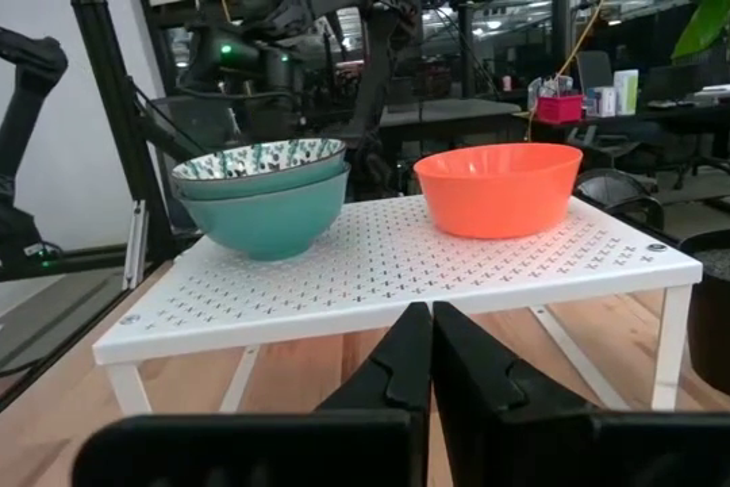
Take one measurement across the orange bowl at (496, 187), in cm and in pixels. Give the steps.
Actual span: about 10.0 cm
Edge pixels: (423, 190), (571, 190)
Apparent span = 571 - 423 = 148 px
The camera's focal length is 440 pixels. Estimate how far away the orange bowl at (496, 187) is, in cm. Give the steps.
Depth = focal length * actual span / apparent span = 440 * 10.0 / 148 = 29.7 cm
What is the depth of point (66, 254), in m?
0.807
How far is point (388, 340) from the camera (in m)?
0.082
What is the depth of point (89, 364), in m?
0.475
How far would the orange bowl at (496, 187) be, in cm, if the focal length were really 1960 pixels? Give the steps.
Depth = focal length * actual span / apparent span = 1960 * 10.0 / 148 = 132.4 cm
